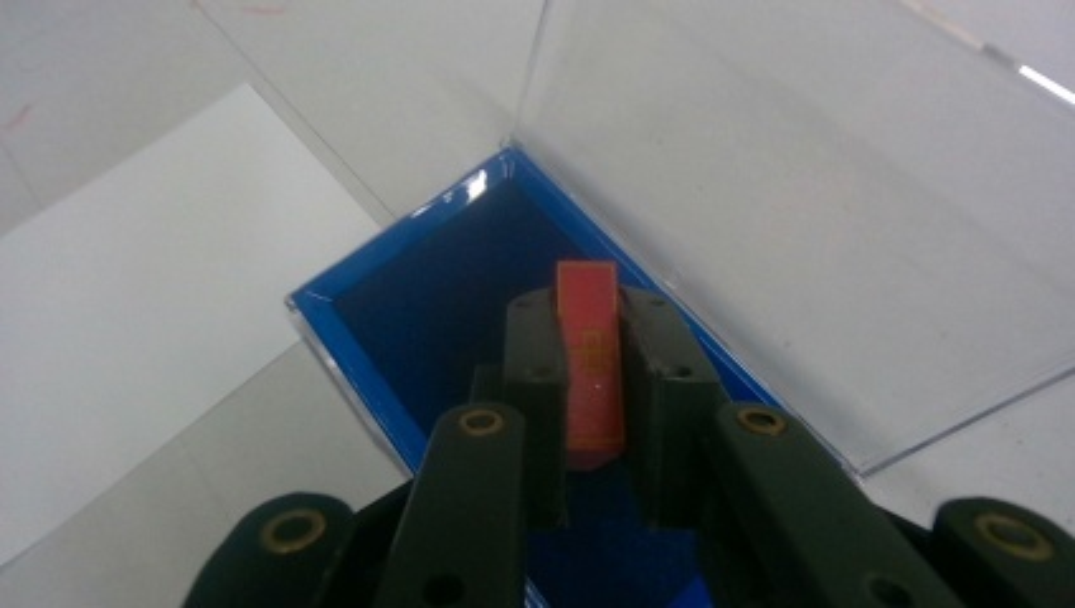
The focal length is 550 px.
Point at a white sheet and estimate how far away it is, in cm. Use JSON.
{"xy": [150, 272], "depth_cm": 18.3}
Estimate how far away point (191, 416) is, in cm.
16.2
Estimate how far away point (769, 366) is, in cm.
16.1
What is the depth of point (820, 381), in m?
0.16
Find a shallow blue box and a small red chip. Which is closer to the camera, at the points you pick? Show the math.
Shallow blue box: at (401, 310), depth ≈ 15.6 cm
Small red chip: at (586, 290), depth ≈ 10.2 cm
Depths: 10.2 < 15.6
Answer: small red chip
